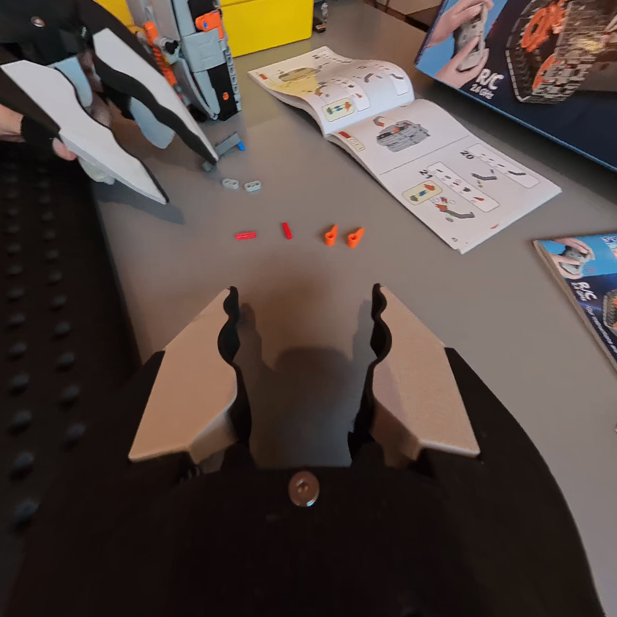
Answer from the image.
Depth comparison of the open instruction booklet at <417, 150> and the spot at pixel <55, 340>: the farther is the open instruction booklet at <417, 150>.
Depth comparison of the spot at pixel <346, 354> and the printed box at <534, 67>: the farther is the printed box at <534, 67>.
Depth comparison of the grey-black built model at <207, 60> and the spot at pixel <222, 403>: the farther is the grey-black built model at <207, 60>.
Depth comparison of the spot at pixel <206, 567> and the spot at pixel <432, 218>: the farther is the spot at pixel <432, 218>.
Depth comparison of the spot at pixel <343, 610> and the spot at pixel <358, 223>: the farther is the spot at pixel <358, 223>.
The 3D distance between the printed box at <534, 67> and the grey-black built model at <207, 60> comes to 11.4 inches.
